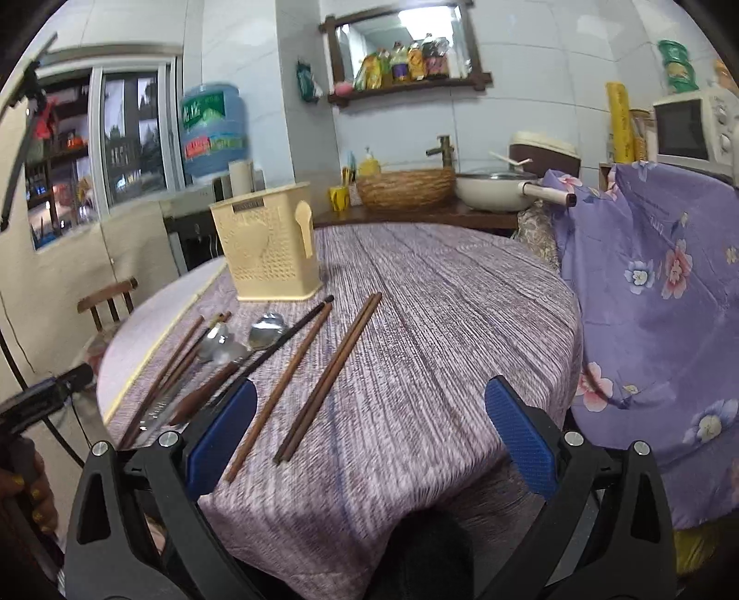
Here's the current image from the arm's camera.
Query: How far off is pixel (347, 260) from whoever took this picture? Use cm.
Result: Its depth is about 52.5 centimeters.
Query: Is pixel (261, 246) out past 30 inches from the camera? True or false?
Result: False
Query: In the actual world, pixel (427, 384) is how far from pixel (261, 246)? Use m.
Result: Approximately 0.280 meters.
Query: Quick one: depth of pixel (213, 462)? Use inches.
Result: I'd estimate 2.7 inches.
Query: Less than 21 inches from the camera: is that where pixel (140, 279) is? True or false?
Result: False
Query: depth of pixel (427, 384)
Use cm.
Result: 21.4 centimeters from the camera.
